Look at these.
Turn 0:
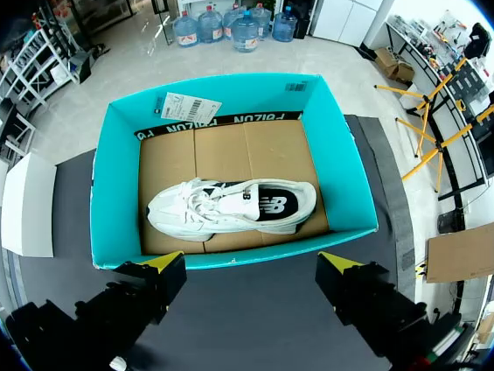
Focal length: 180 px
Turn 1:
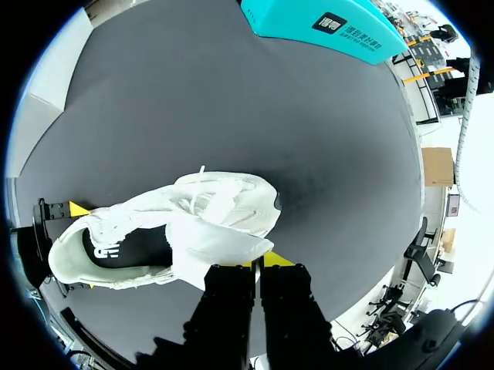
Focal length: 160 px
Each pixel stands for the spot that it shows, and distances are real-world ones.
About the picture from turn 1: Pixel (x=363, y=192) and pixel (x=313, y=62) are 277 millimeters apart.
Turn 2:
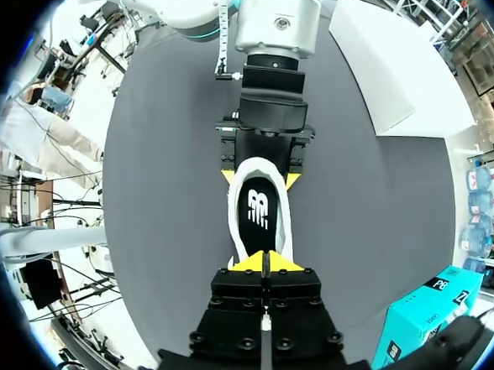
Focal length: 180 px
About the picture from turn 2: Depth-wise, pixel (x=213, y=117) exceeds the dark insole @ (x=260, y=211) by 71 millimeters.
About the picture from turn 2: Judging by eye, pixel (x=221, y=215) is 308 millimeters from the camera.
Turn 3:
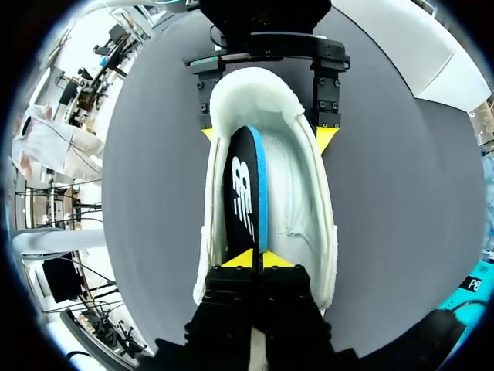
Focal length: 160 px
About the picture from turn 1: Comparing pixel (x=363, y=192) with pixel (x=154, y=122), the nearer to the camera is pixel (x=154, y=122).
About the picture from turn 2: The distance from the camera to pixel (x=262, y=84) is 165 millimeters.
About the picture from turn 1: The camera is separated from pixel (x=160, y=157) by 174 millimeters.
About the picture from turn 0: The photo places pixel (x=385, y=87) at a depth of 1468 millimeters.
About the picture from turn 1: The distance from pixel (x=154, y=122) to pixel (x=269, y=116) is 158 millimeters.
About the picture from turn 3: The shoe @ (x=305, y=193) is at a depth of 112 millimeters.
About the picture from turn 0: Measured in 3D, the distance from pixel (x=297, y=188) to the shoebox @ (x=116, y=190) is 310 millimeters.
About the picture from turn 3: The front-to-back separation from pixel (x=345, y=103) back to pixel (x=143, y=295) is 48 millimeters.
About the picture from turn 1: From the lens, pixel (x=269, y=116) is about 211 millimeters away.
